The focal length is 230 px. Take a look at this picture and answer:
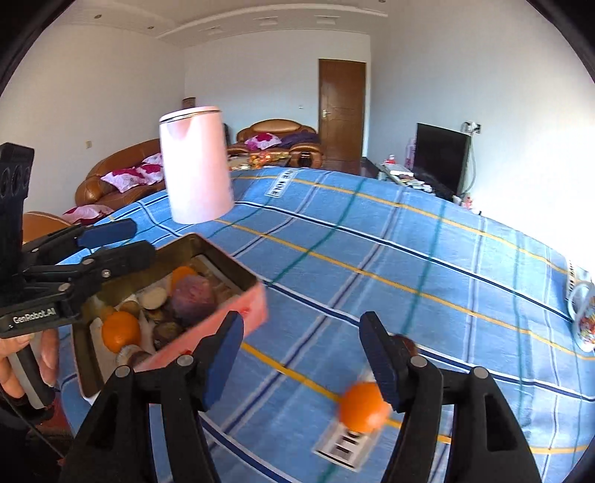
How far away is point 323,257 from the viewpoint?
305 mm

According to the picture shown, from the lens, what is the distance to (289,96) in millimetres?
3391

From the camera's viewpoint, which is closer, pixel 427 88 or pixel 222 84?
pixel 427 88

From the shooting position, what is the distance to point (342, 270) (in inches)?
11.15

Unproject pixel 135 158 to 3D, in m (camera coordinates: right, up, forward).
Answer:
(-2.050, 1.219, 2.099)

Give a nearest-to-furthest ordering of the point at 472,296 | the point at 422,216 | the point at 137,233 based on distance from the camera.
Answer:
the point at 472,296, the point at 422,216, the point at 137,233

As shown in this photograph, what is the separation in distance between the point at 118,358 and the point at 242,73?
15.068 feet

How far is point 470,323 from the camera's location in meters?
0.200

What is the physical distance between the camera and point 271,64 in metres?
2.999

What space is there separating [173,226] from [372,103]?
4246 millimetres

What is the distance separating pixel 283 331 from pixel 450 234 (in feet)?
0.948

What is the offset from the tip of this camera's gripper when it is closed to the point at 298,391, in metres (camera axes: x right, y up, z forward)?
(-0.003, -0.070, 0.029)

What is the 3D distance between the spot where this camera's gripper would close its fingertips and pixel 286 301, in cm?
11.3

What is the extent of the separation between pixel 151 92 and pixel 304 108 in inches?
107.38

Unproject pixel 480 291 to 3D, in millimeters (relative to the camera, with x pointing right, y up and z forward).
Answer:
(244, -49, 236)

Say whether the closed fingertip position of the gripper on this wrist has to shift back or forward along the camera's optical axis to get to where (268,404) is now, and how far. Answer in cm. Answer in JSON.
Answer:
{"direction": "forward", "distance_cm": 1.9}

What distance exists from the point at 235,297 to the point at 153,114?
3.980 m

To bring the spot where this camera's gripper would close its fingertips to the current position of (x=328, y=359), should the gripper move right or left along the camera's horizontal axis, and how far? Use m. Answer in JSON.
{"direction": "right", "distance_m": 0.023}

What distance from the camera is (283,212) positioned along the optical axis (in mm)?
410

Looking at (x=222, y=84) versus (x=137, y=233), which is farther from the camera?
(x=222, y=84)

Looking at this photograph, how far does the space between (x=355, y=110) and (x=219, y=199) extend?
4285 mm

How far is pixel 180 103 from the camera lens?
10.319 ft

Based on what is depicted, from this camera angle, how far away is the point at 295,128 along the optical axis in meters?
3.355

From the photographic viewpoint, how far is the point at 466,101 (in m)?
1.055

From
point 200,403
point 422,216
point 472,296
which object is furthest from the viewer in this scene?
point 422,216

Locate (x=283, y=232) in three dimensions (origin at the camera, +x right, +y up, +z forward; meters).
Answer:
(-0.026, 0.038, 0.360)

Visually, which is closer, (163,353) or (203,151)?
(163,353)
